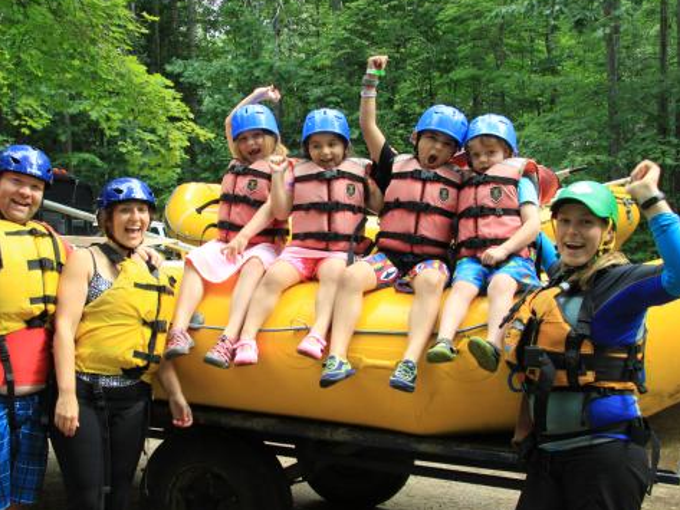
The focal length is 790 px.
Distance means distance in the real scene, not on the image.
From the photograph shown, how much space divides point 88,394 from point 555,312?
2025 millimetres

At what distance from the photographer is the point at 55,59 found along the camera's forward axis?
10.8m

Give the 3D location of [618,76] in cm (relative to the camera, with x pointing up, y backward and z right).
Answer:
(298, -1353, 466)

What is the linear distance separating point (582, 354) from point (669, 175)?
34.1ft

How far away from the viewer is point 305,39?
1937cm

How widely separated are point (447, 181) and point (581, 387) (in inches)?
62.5

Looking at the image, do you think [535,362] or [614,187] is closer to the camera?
[535,362]

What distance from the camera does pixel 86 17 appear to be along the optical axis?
10.5m

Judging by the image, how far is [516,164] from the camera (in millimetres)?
4032

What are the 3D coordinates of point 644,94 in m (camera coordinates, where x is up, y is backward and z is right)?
(2.32, -11.67, 4.39)

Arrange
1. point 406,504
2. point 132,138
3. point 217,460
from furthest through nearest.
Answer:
point 132,138 → point 406,504 → point 217,460

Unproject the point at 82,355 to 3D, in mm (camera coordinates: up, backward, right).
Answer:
(-450, -3460, -1151)

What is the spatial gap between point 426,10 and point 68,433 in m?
15.4

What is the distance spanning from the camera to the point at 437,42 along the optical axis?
17309 mm

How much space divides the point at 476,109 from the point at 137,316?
14.6 metres

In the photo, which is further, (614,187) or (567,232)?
(614,187)

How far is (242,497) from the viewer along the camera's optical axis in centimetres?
402

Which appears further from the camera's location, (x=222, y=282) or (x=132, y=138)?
(x=132, y=138)

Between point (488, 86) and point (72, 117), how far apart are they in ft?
37.6

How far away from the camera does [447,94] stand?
1720 centimetres

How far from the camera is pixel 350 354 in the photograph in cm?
373

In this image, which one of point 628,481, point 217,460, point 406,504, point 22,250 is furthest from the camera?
point 406,504

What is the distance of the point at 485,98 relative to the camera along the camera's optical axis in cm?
1719
